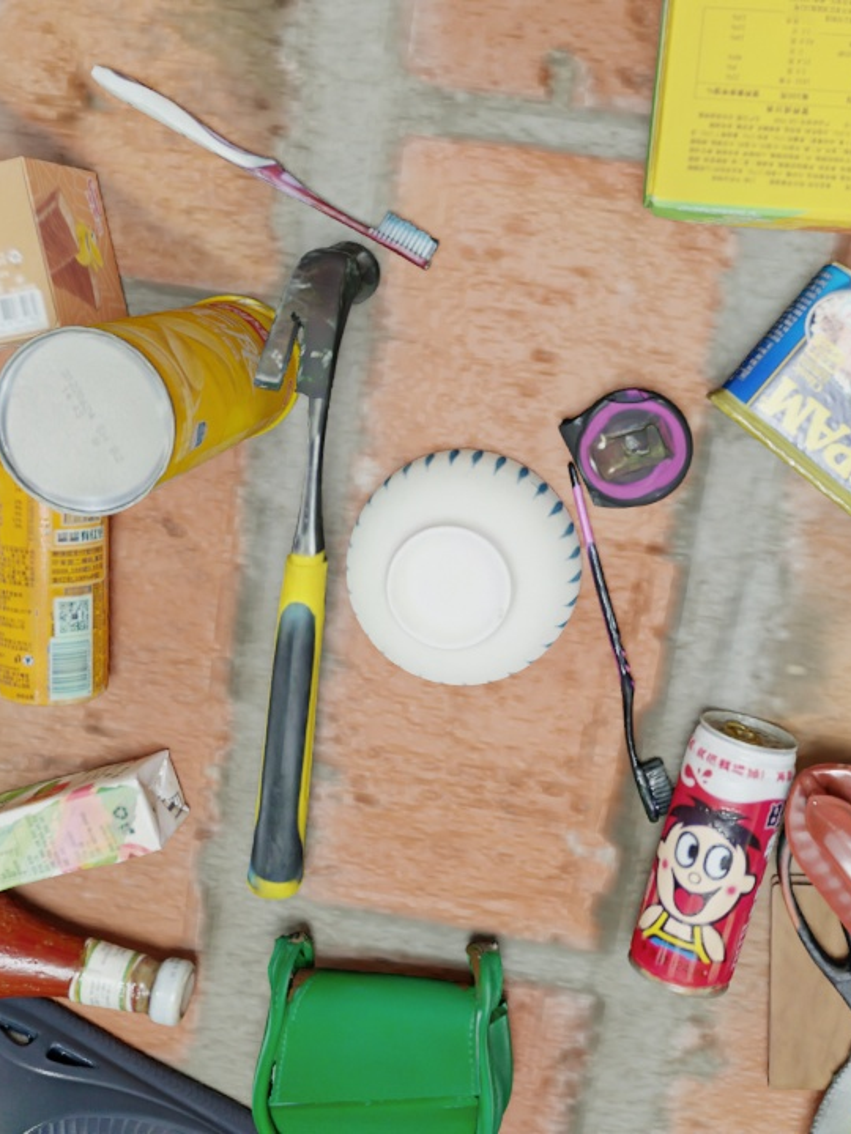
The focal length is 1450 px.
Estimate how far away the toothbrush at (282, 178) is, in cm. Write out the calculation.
Edges: (93, 68), (435, 254)
Physical span parallel to the image plane ≈ 18.6 cm
Span in pixels = √((435 - 93)² + (254 - 68)²) = 389 px
Distance = focal length · physical span / span in pixels = 1450 · 18.6 / 389 = 69.3 cm
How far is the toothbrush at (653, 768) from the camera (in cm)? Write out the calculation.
Edges: (570, 472), (667, 810)
Physical span parallel to the image plane ≈ 17.5 cm
Span in pixels = √((667 - 570)² + (810 - 472)²) = 352 px
Distance = focal length · physical span / span in pixels = 1450 · 17.5 / 352 = 72.1 cm
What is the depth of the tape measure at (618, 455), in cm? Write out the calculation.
Edges: (578, 476), (690, 429)
Physical span parallel to the image plane ≈ 5.8 cm
Span in pixels = √((690 - 578)² + (476 - 429)²) = 121 px
Distance = focal length · physical span / span in pixels = 1450 · 5.8 / 121 = 69.5 cm
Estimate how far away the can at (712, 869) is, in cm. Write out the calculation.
Edges: (752, 715), (677, 992)
Physical span parallel to the image plane ≈ 14.2 cm
Span in pixels = √((752 - 677)² + (992 - 715)²) = 287 px
Distance = focal length · physical span / span in pixels = 1450 · 14.2 / 287 = 71.7 cm
